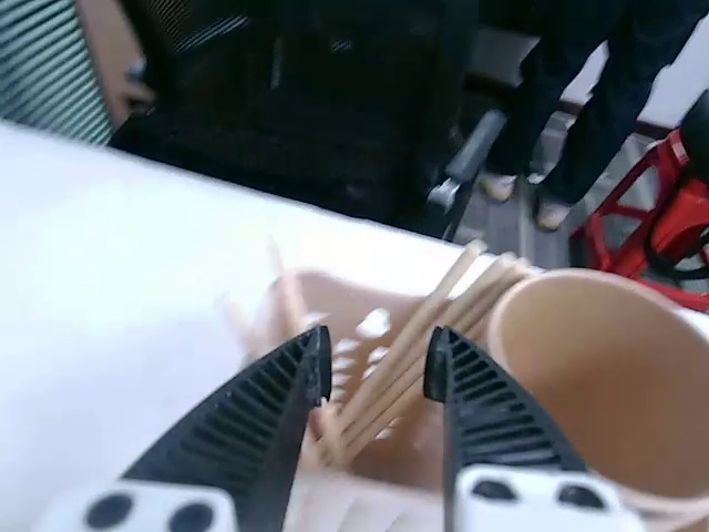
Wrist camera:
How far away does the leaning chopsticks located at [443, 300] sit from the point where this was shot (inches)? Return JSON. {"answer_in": 7.0}
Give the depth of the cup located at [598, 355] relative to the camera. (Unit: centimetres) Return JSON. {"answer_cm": 16.8}
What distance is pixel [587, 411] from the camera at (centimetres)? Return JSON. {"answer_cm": 17.4}
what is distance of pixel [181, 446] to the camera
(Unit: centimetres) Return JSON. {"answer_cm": 8.8}
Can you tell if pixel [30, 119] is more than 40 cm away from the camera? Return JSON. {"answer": true}
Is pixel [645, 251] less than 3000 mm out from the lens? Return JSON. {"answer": true}
